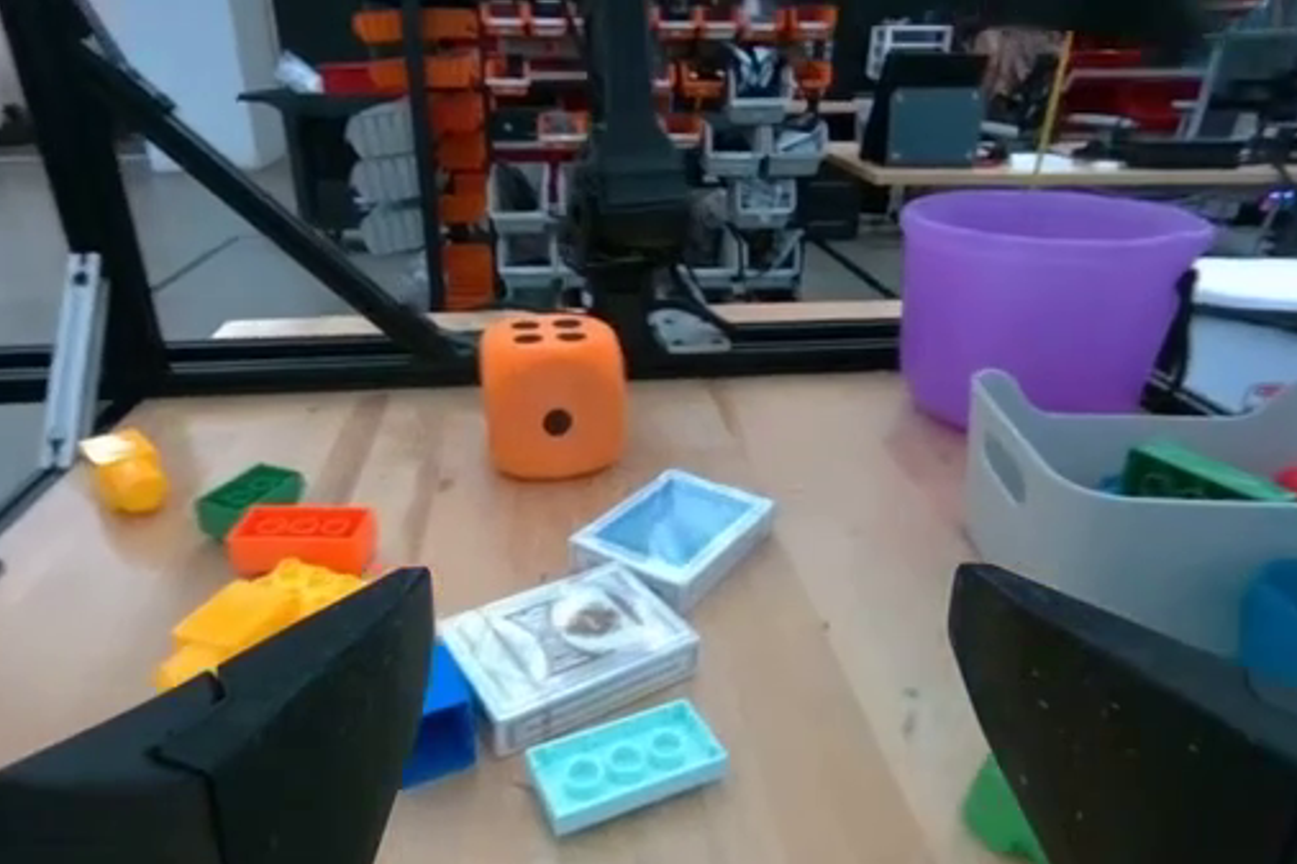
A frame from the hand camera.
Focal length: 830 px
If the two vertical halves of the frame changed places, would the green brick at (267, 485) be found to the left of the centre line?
No

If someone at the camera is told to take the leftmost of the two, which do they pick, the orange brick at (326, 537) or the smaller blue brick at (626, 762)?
The orange brick

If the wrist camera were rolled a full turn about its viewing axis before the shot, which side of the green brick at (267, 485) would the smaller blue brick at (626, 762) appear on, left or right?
Right

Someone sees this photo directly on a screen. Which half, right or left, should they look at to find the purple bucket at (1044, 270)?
Right

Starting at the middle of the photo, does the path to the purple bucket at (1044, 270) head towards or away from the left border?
Away from

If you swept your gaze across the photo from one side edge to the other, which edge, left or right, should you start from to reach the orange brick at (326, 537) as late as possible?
Right

